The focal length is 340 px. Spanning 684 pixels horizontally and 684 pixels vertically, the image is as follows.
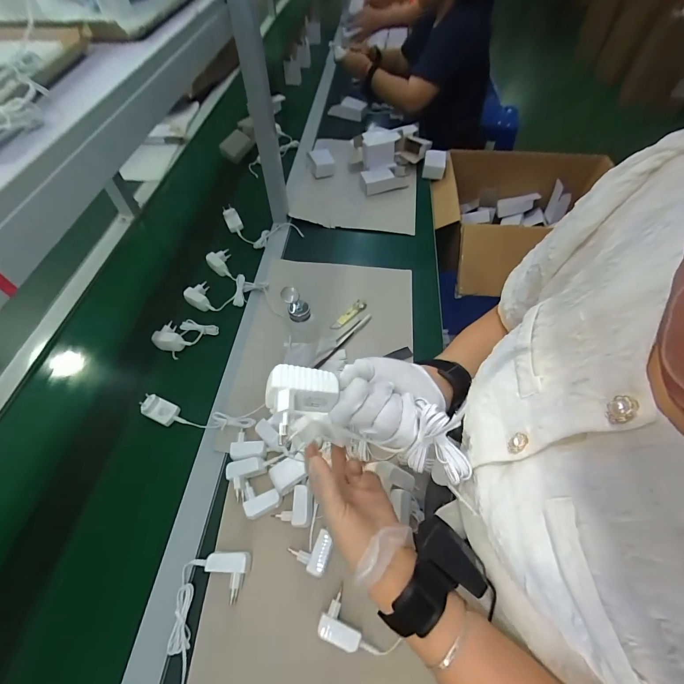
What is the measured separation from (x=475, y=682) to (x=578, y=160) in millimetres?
1510

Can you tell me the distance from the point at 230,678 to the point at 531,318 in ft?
1.932

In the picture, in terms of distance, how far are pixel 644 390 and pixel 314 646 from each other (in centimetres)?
54.8

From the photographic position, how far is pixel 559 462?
0.738ft

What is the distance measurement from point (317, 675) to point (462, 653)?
302mm

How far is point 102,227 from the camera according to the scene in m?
0.946

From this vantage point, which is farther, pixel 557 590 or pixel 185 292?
pixel 185 292

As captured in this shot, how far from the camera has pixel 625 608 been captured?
174 millimetres

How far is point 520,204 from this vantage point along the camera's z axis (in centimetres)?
127.6

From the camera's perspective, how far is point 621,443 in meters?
0.193

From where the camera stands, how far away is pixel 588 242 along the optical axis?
0.267m

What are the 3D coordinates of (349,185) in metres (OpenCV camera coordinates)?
(0.023, -0.497, 1.076)

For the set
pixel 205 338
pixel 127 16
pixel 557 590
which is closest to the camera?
pixel 557 590

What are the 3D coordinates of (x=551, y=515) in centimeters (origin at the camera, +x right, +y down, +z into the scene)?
(13.3, 11.0, 21.5)

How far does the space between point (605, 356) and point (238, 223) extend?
91.4cm

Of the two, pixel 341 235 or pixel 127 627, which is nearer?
pixel 127 627

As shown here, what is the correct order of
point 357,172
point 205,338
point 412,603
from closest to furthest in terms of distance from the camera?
point 412,603 → point 205,338 → point 357,172

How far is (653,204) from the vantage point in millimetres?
232

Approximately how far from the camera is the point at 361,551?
31.3 cm

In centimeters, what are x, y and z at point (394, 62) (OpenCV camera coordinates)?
(21.7, -115.9, 140.3)

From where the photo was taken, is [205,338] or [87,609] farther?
[205,338]

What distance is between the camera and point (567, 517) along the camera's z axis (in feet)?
0.670

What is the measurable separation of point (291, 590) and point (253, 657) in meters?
0.090
